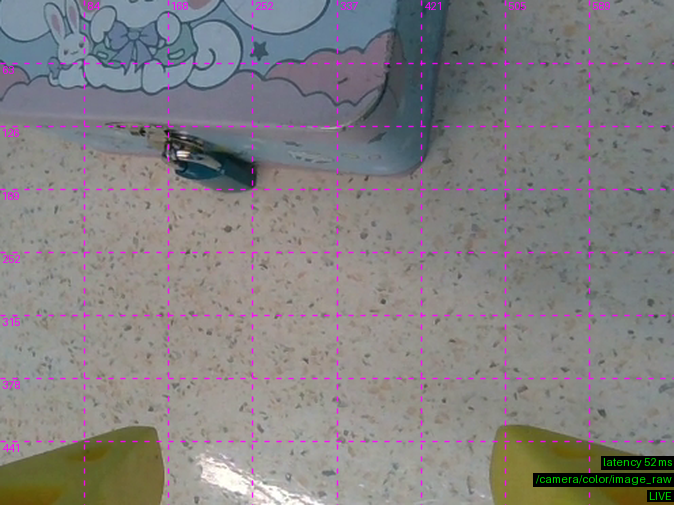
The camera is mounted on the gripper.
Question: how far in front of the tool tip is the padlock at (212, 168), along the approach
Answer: Around 134 mm to go.

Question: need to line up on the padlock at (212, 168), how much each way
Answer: Move the gripper 43 mm to the left and 10 mm up.

